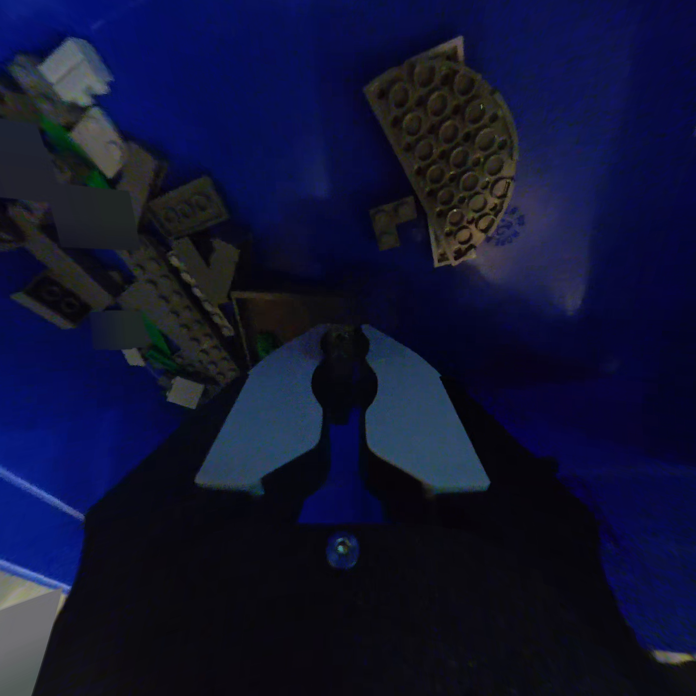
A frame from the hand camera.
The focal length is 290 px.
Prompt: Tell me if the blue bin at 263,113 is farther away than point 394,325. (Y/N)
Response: N

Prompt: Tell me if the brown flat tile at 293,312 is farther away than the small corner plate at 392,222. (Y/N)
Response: Y

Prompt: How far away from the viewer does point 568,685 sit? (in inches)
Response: 1.5 in

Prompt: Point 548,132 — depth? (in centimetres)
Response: 9.1 cm

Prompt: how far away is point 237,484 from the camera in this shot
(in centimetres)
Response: 6.3 cm

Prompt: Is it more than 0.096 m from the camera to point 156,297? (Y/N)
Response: Y

